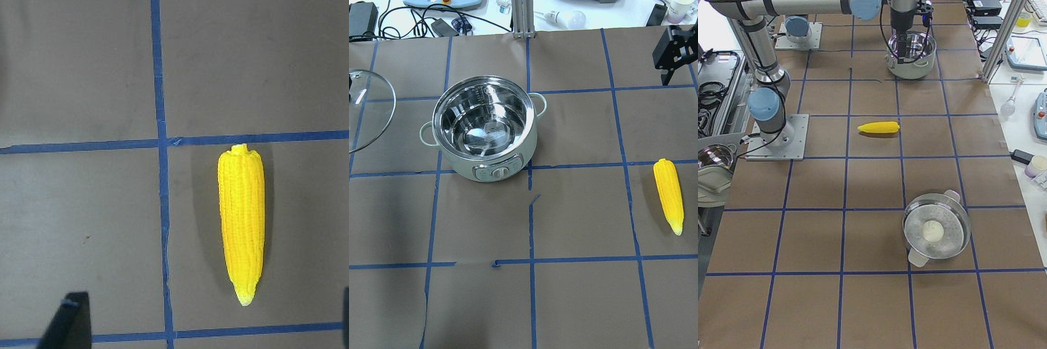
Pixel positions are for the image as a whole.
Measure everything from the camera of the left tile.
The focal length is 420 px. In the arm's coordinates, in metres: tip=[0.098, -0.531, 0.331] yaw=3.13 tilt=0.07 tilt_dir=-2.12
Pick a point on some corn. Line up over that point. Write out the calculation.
Corn: pixel (241, 219)
Spot straight below the gripper: (186, 185)
Gap right in the image: about 0.057 m
Gap up in the image: about -0.034 m
Image right, in the arm's axes = (cos(yaw), sin(yaw)) = (cos(3.13), sin(3.13)) = (-1.000, 0.012)
Image up, in the arm's axes = (-sin(yaw), cos(yaw)) = (-0.012, -1.000)
Move = gap right * image right + gap up * image up = 0.057 * (-1.000, 0.012) + (-0.034) * (-0.012, -1.000) = (-0.057, 0.035) m
Target = tip + move = (0.098, -0.531) + (-0.057, 0.035) = (0.041, -0.496) m
Length of the move = sqrt((-0.057)^2 + 0.035^2) = 0.067 m
Already lined up (within 0.02 m)? 0.067 >= 0.02, so no
